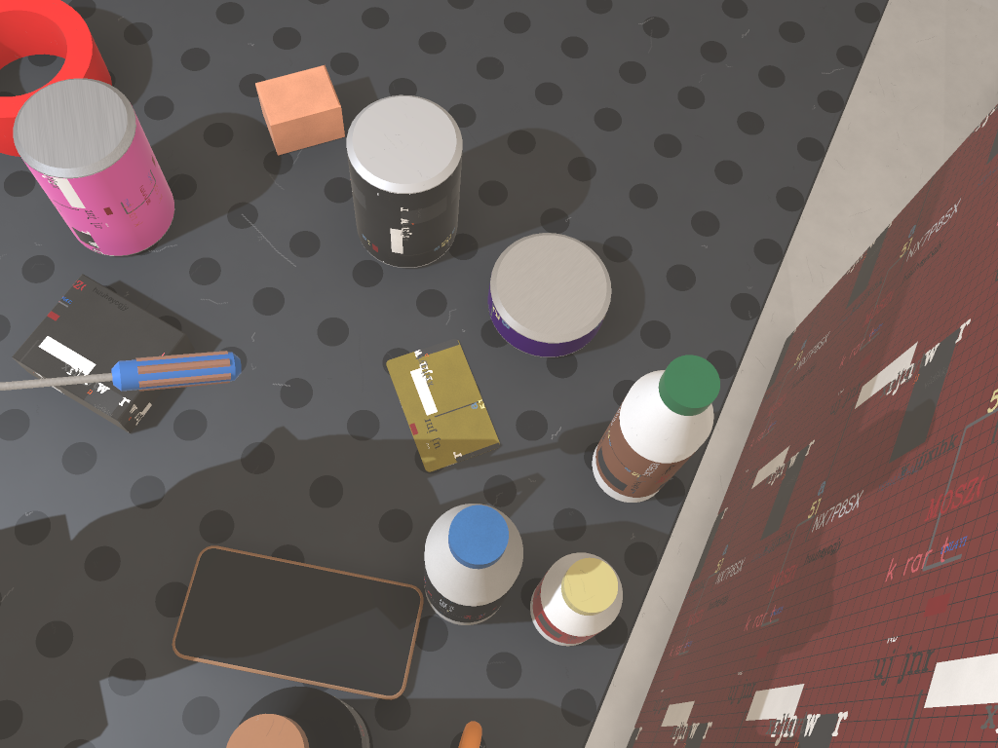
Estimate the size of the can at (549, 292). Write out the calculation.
True size: about 8.8 cm
Opposite edges: (549, 233), (549, 356)
Apparent size = 356 - 233 = 123 px
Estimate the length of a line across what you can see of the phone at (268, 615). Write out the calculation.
True size: about 14.5 cm
Opposite edges: (185, 599), (414, 645)
Apparent size = sqrt((414 - 185)^2 + (645 - 599)^2) = 234 px
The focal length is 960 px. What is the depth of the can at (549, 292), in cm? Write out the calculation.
Distance from the camera = focal length * true size / apparent size = 960 * 8.8 / 123 = 68.7 cm
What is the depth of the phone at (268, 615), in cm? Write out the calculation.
Distance from the camera = focal length * true size / apparent size = 960 * 14.5 / 234 = 59.5 cm
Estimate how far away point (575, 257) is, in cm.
67.6
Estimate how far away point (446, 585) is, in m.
0.511
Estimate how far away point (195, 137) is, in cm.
72.8
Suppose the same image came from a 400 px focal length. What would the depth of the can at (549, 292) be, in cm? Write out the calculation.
Distance from the camera = focal length * true size / apparent size = 400 * 8.8 / 123 = 28.6 cm
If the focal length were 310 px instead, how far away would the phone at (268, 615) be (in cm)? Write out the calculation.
Distance from the camera = focal length * true size / apparent size = 310 * 14.5 / 234 = 19.2 cm
